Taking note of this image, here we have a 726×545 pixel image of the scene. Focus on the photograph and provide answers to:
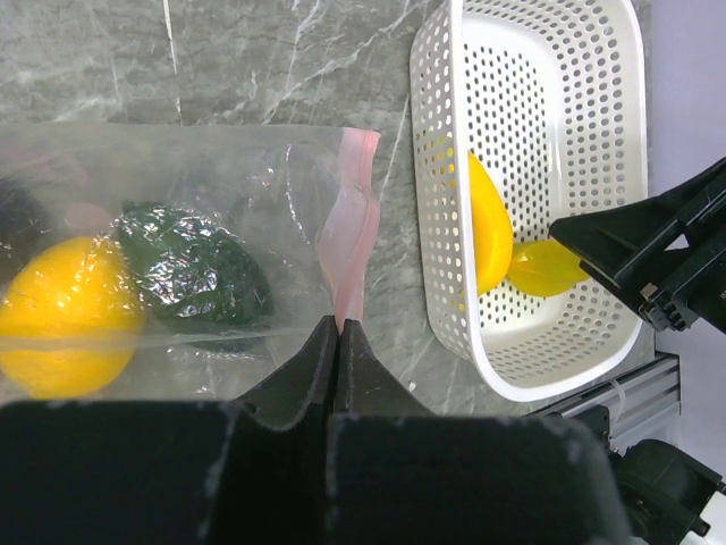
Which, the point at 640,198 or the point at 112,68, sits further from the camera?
the point at 640,198

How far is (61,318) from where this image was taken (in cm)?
21.5

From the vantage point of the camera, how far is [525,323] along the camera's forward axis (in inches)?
18.62

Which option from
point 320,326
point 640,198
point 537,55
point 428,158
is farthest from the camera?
point 537,55

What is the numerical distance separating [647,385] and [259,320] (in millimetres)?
570

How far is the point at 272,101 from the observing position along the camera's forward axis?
32.5 cm

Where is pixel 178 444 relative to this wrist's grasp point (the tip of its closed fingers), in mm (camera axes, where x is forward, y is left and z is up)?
(-118, 7, 6)

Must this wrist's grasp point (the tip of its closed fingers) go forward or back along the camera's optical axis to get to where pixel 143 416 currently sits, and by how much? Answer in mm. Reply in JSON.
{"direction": "back", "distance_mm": 116}

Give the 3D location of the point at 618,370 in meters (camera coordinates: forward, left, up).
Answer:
(0.584, -0.342, -0.126)

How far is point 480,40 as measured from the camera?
41.6 cm

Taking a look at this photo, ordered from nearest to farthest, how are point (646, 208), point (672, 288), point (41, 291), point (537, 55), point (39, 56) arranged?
point (41, 291)
point (39, 56)
point (672, 288)
point (646, 208)
point (537, 55)

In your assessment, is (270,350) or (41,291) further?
(270,350)

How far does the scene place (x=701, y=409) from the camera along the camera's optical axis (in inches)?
25.30

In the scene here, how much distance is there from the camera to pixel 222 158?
310 mm

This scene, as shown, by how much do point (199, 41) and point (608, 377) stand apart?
592mm

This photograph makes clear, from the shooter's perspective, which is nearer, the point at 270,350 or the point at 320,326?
the point at 320,326

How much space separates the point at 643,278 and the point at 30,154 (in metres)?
0.40

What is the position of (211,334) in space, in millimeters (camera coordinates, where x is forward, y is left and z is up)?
(304, 103, -40)

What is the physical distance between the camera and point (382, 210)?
37.9 cm

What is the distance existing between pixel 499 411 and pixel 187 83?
415 millimetres

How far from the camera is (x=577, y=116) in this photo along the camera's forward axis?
1.513 feet

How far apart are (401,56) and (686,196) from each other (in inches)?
9.58

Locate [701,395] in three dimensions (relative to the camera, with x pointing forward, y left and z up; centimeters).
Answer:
(64.0, -49.6, -17.5)

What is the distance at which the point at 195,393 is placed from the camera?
310 mm

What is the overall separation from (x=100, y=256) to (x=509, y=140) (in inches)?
14.98

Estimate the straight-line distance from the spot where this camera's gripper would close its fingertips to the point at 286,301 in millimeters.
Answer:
195

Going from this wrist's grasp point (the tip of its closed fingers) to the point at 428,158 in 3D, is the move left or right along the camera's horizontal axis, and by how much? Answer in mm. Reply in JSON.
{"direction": "right", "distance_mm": 59}
